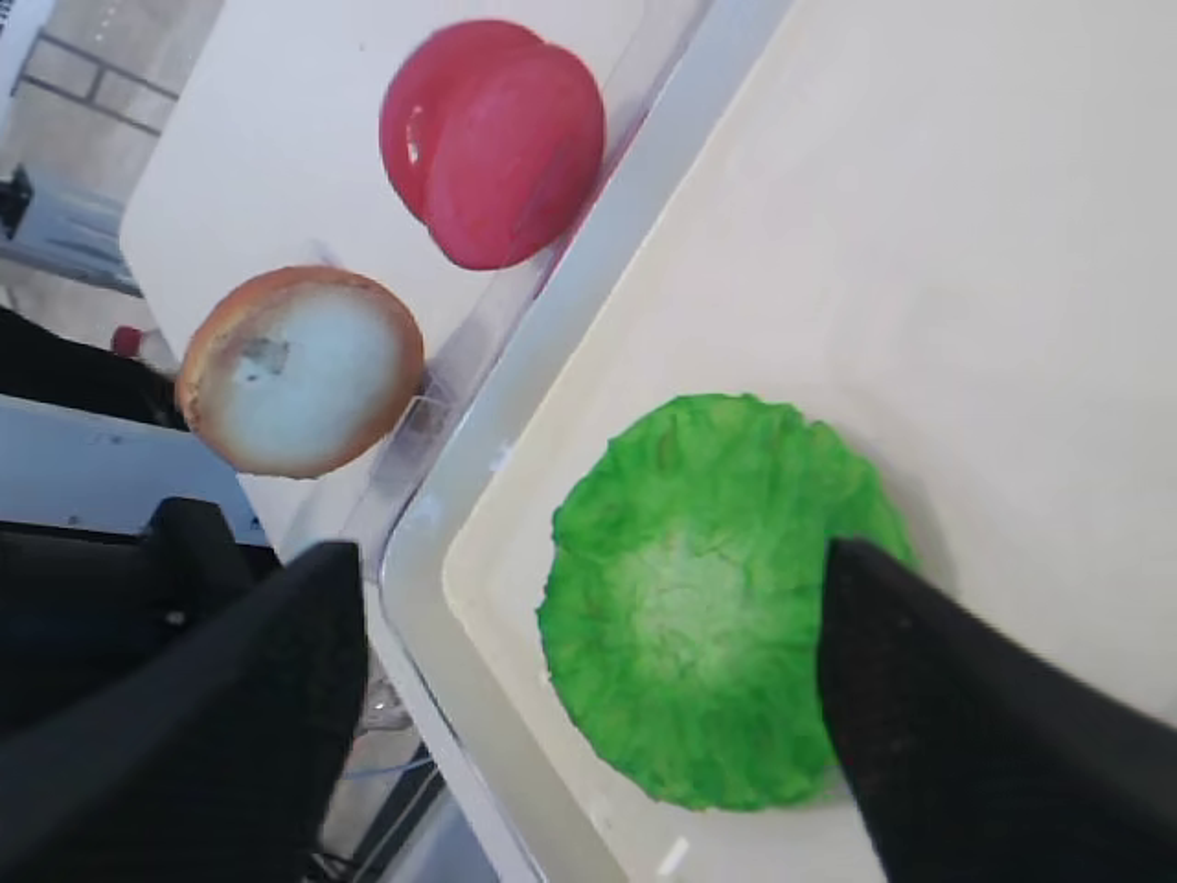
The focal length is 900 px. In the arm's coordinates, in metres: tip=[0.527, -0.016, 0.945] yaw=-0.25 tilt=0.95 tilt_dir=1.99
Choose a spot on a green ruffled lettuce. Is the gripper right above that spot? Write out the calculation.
Green ruffled lettuce: at (681, 611)
Where the gripper would land: (977, 653)
Gap right in the picture ≈ -0.080 m
Gap up in the picture ≈ 0.014 m
Picture right, in the arm's axes = (cos(yaw), sin(yaw)) = (cos(-0.25), sin(-0.25)) = (0.969, -0.247)
Picture up, in the arm's axes = (-sin(yaw), cos(yaw)) = (0.247, 0.969)
Move = gap right · picture right + gap up · picture up = -0.080 · (0.969, -0.247) + 0.014 · (0.247, 0.969) = (-0.074, 0.033) m
New position = tip + move = (0.527, -0.016) + (-0.074, 0.033) = (0.453, 0.017) m
Distance to move = √((-0.074)² + 0.033²) = 0.081 m
Lined up (within 0.02 m)? 0.081 ≥ 0.02, so no
